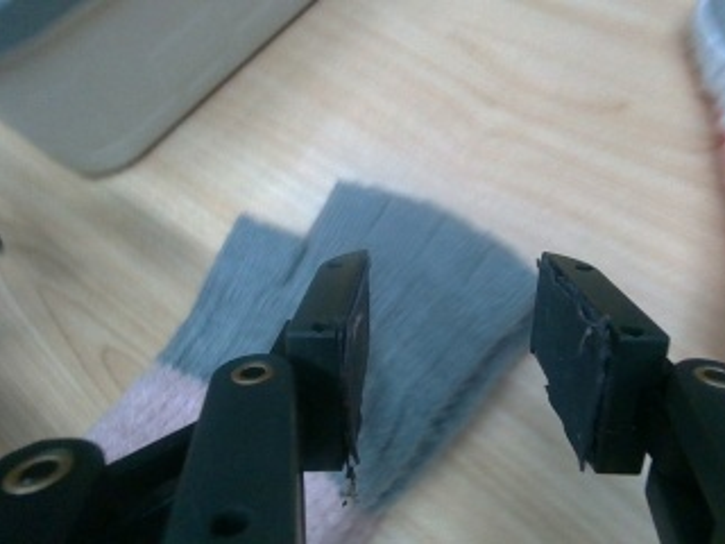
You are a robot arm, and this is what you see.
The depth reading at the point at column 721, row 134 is 7.5 inches.
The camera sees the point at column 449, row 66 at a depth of 9.8 inches.
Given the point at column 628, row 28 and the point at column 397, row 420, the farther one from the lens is the point at column 628, row 28.
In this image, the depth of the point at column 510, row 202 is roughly 8.1 inches.
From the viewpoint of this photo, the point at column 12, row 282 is 9.3 inches away.
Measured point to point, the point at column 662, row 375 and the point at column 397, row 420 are 4.2 inches apart.
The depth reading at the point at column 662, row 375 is 2.7 inches.
